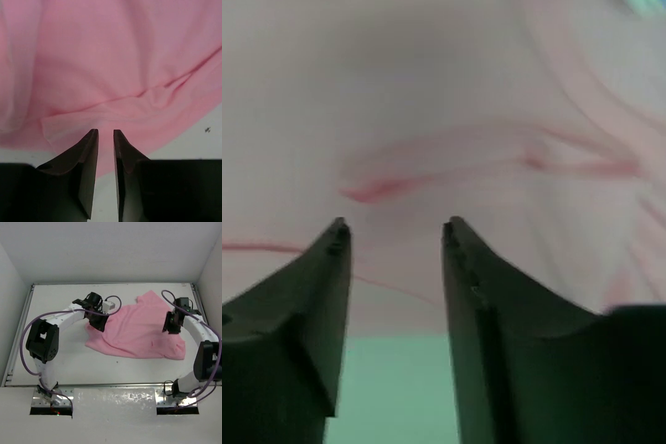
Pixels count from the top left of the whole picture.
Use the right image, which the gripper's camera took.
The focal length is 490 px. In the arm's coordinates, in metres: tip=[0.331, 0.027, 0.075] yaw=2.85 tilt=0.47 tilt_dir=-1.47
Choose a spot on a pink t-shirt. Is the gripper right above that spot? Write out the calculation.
Pink t-shirt: at (370, 36)
Going straight down, the gripper lands at: (431, 126)
Offset right in the image ≈ -0.027 m
Offset up in the image ≈ 0.041 m
Image right, in the arm's axes = (cos(yaw), sin(yaw)) = (cos(2.85), sin(2.85)) = (-0.958, 0.287)
Image up, in the arm's axes = (-sin(yaw), cos(yaw)) = (-0.287, -0.958)
Move = offset right × image right + offset up × image up = -0.027 × (-0.958, 0.287) + 0.041 × (-0.287, -0.958) = (0.014, -0.047) m
Target = tip + move = (0.331, 0.027) + (0.014, -0.047) = (0.345, -0.020) m
Distance to move = √(0.014² + (-0.047)²) = 0.049 m
Lined up (within 0.02 m)? 0.049 ≥ 0.02, so no
